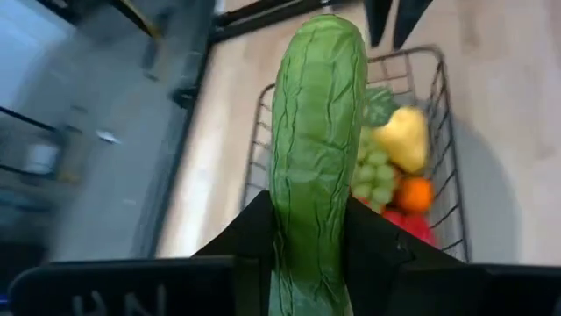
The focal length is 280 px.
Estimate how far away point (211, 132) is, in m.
0.658
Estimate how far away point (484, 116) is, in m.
0.377
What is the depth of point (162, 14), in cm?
363.3
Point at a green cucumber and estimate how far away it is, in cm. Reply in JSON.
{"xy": [316, 132], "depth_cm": 8.1}
